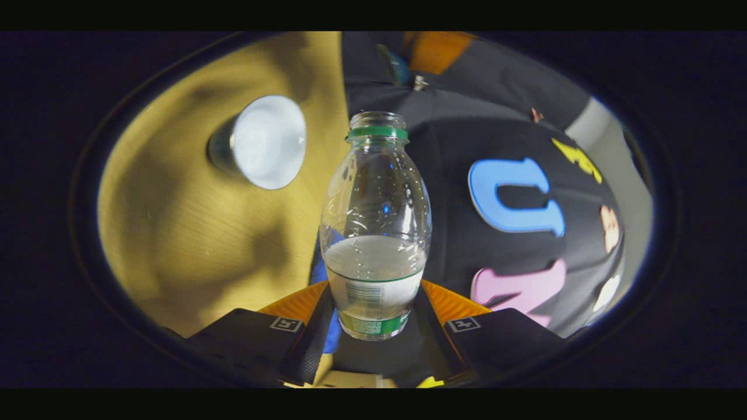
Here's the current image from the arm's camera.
Input: The bottle near (374, 229) less wide than 10 cm? Yes or no?
Output: Yes
